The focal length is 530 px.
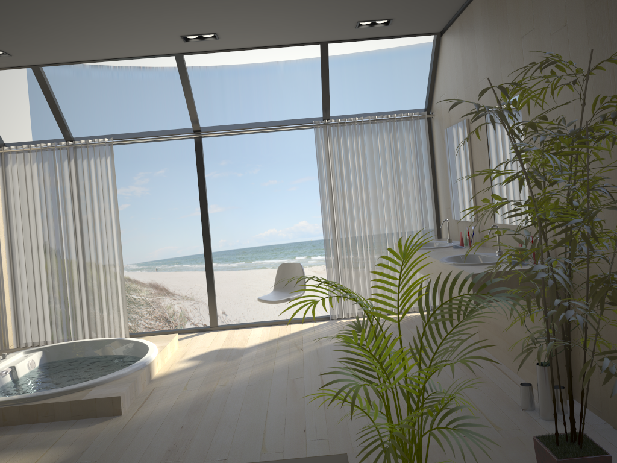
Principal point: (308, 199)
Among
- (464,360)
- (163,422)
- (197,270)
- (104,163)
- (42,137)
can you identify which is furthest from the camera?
(197,270)

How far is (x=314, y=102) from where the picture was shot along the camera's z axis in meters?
15.9

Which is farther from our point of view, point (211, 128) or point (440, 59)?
point (211, 128)

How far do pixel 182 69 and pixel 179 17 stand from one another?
1.08 m

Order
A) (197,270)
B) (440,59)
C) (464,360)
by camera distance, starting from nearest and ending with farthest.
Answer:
(464,360) < (440,59) < (197,270)

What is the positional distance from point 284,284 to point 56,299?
236 centimetres

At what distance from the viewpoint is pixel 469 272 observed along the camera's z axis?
123 inches

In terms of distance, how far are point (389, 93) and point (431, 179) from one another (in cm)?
1048

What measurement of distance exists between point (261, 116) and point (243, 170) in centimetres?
171

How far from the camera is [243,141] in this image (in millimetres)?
15886

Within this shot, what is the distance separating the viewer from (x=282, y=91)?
1596 cm

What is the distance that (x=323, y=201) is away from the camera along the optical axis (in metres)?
5.55

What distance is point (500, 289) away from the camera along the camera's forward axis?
1.96 metres

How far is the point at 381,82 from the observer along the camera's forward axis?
15.6m

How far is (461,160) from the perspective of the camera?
4.69 metres

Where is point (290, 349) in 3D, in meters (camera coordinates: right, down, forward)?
(-0.15, 1.31, 4.64)

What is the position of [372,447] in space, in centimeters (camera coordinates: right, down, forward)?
(33, 126, 271)

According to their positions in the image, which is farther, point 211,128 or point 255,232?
point 255,232

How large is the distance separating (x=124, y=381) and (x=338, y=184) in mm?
2825

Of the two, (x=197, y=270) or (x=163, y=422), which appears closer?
(x=163, y=422)

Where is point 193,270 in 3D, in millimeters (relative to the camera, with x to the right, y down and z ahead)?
(-3345, 2065, 15542)

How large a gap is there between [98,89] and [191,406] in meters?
13.0

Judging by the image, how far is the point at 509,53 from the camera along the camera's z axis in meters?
3.56
